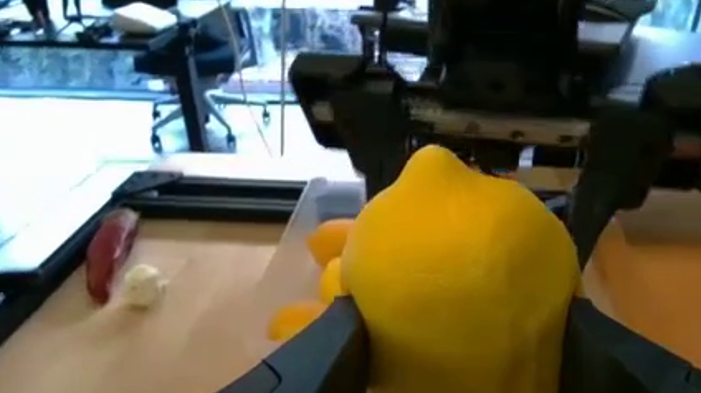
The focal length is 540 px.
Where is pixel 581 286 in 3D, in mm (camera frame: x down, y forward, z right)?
(17, 97, 44)

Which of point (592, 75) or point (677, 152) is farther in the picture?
point (592, 75)

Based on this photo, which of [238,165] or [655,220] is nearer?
[655,220]

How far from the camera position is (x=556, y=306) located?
0.088 metres

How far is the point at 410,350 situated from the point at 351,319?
11mm

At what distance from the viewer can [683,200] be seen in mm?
530

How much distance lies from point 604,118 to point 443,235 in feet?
0.425

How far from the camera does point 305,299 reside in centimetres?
47.1

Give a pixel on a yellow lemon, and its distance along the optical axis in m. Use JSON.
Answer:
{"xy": [462, 311], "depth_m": 0.085}

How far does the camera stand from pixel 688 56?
944 mm

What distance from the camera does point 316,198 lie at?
0.578 m

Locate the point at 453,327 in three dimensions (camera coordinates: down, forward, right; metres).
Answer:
(0.021, 0.085, 0.017)

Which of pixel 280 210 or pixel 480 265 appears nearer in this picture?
pixel 480 265

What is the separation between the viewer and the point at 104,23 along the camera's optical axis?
1.877 metres

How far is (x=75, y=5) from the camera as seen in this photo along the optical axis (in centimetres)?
195.7

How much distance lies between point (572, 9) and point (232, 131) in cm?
275.3

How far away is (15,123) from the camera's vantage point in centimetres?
330.8

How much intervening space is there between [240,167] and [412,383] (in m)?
0.657
